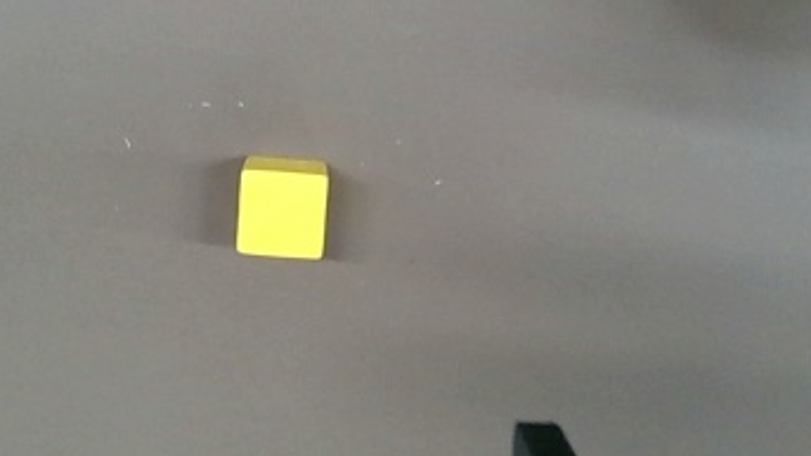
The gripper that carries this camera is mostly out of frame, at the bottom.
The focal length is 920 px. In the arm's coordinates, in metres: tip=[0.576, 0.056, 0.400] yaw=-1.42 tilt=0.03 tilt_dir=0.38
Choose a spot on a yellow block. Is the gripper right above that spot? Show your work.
Yellow block: at (284, 192)
Going straight down, the gripper lands at: (294, 150)
Offset right in the picture: about -0.005 m
Offset up in the picture: about -0.017 m
Picture right, in the arm's axes = (cos(yaw), sin(yaw)) = (cos(-1.42), sin(-1.42)) = (0.150, -0.989)
Picture up, in the arm's axes = (-sin(yaw), cos(yaw)) = (0.989, 0.150)
Move = offset right * picture right + offset up * picture up = -0.005 * (0.150, -0.989) + (-0.017) * (0.989, 0.150) = (-0.018, 0.002) m
Target = tip + move = (0.576, 0.056) + (-0.018, 0.002) = (0.558, 0.058) m
Length of the move = sqrt((-0.018)^2 + 0.002^2) = 0.018 m
Lined up (within 0.02 m)? 0.018 < 0.02, so yes
